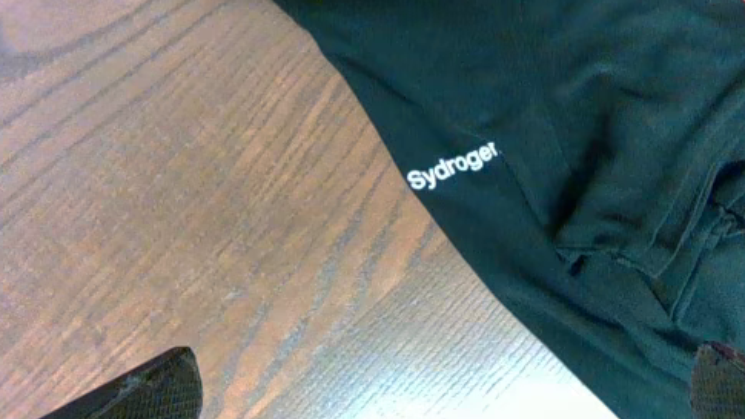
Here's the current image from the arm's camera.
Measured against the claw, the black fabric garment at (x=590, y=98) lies right.
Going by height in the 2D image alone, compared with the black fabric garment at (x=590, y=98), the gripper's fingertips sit lower.
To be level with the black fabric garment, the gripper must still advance 22 centimeters.
